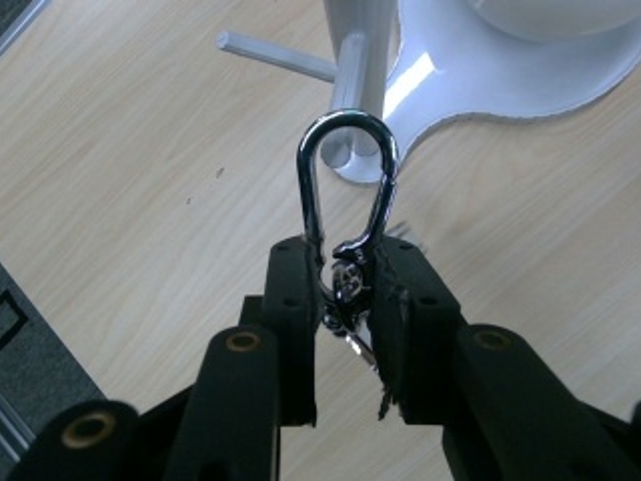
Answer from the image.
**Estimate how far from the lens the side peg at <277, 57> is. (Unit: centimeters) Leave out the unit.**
16.9

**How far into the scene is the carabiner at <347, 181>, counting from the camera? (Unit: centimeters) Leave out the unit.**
32.0

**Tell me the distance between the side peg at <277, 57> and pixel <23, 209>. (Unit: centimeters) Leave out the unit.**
29.3

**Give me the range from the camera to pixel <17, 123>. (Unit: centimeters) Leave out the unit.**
34.8

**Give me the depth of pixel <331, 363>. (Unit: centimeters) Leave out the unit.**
32.0

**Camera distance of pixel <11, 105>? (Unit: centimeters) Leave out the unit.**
34.8

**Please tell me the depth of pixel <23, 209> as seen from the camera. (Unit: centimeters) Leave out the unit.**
34.8

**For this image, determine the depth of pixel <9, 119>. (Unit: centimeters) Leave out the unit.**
34.8

